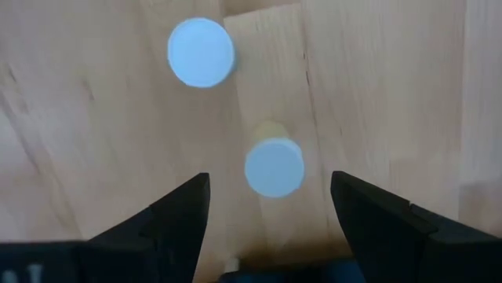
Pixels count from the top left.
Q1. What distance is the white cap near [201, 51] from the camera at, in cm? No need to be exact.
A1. 10 cm

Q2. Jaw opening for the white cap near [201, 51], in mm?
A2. 26 mm

